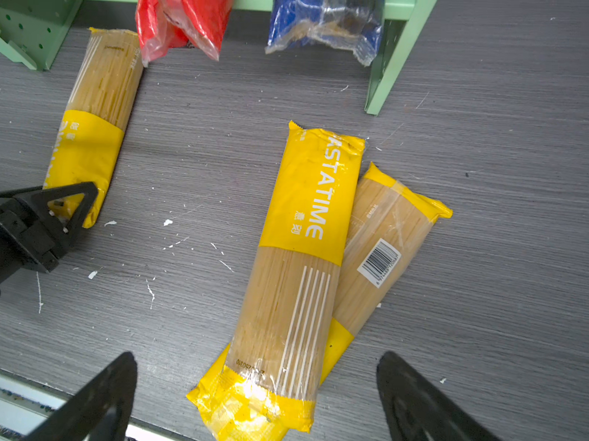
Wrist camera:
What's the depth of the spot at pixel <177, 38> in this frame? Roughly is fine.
18 cm
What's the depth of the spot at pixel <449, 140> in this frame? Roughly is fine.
31 cm
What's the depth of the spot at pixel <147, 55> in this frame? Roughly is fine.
17 cm
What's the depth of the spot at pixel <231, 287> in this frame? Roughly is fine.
26 cm
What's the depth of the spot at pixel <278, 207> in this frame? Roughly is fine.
26 cm
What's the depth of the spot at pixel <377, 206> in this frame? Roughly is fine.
26 cm
